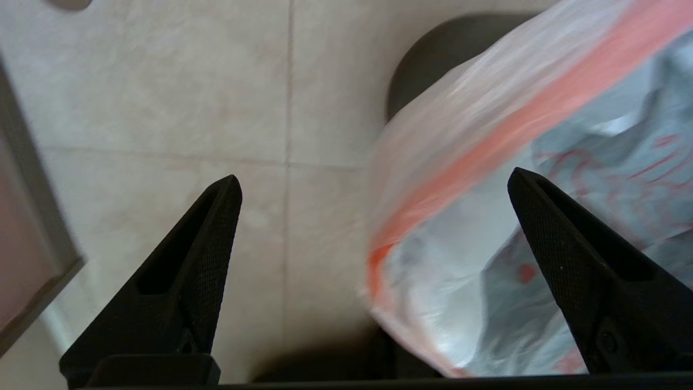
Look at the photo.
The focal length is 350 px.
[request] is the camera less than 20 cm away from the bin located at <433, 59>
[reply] No.
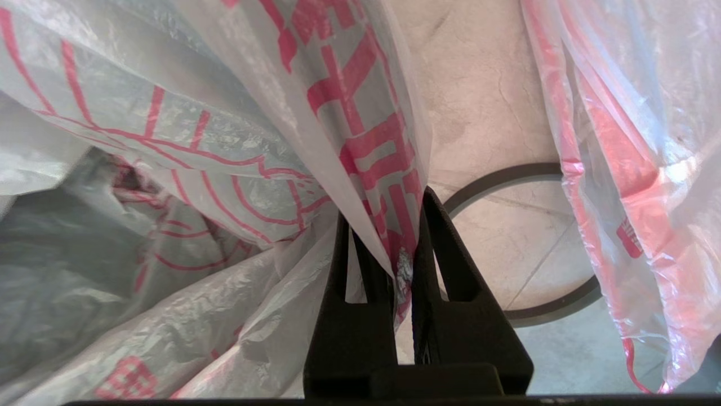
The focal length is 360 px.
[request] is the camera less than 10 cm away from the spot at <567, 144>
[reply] No.
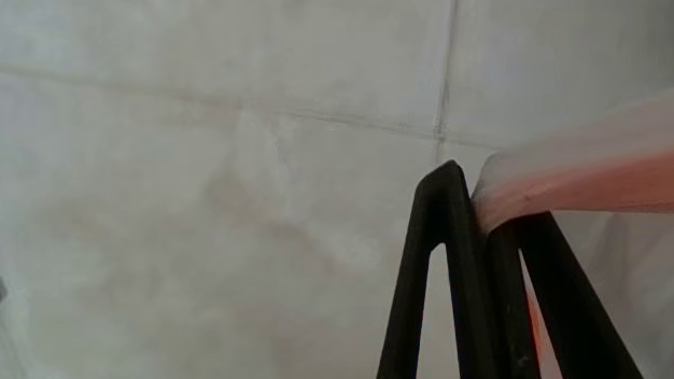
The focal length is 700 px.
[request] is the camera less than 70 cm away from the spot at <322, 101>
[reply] Yes.
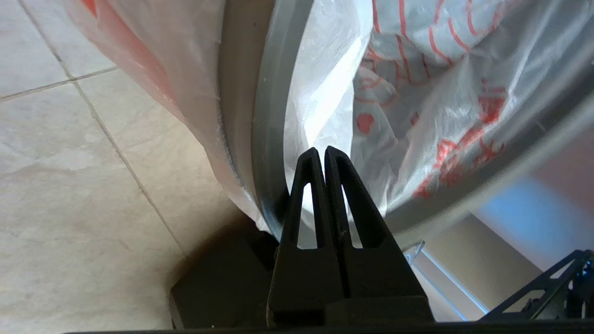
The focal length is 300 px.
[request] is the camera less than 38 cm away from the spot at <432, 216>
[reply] Yes.
